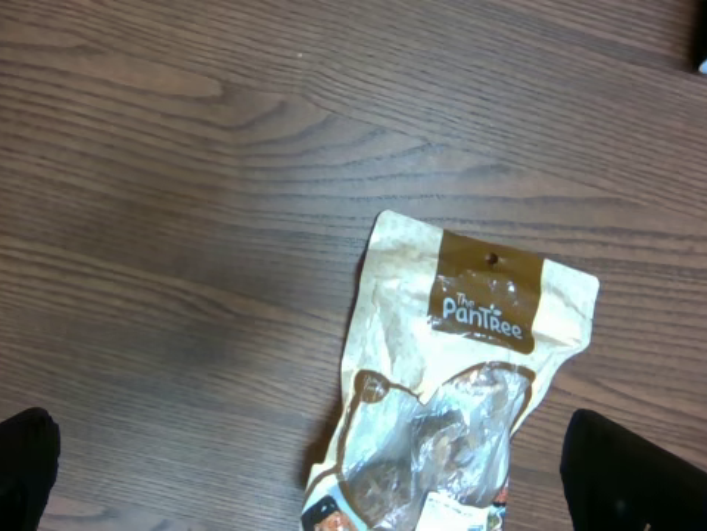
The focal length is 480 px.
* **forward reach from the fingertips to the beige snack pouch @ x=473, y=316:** 17.7cm
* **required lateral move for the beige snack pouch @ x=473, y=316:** Right
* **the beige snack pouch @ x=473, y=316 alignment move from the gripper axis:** Right: 10.4cm; down: 8.2cm
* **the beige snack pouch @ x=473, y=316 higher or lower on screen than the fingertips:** Higher
